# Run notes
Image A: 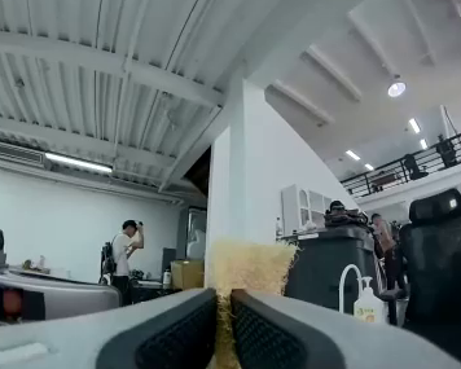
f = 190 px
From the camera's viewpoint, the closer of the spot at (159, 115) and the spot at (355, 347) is the spot at (355, 347).
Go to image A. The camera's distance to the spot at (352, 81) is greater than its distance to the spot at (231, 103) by 0.66 meters.
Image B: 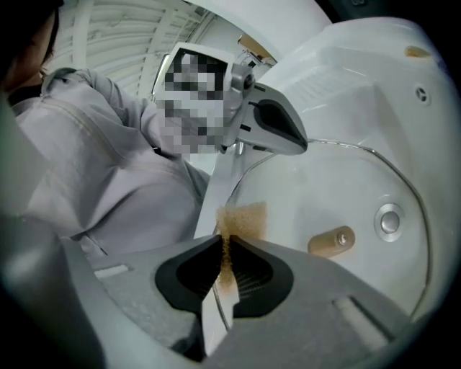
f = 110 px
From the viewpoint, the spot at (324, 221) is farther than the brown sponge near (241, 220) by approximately 0.03 meters.
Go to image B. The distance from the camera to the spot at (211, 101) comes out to 0.08 meters.
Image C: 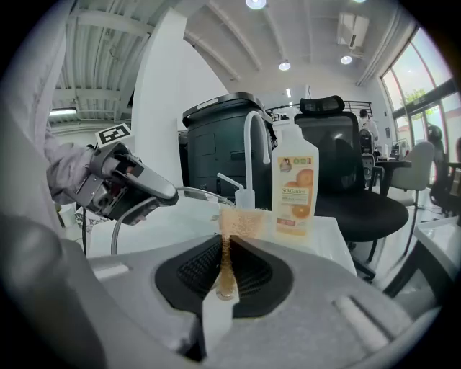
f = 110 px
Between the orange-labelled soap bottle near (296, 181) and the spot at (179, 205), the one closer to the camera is the orange-labelled soap bottle near (296, 181).
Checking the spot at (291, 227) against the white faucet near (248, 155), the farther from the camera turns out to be the white faucet near (248, 155).
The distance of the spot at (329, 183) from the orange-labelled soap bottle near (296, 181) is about 0.65 meters.
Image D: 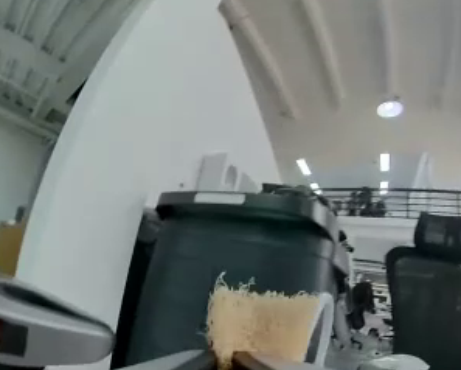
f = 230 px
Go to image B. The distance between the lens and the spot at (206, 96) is 0.07 meters.
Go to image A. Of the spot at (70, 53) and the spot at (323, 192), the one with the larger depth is the spot at (323, 192).
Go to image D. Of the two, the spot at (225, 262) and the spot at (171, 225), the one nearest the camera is the spot at (225, 262).
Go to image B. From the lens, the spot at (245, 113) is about 0.12 meters away.
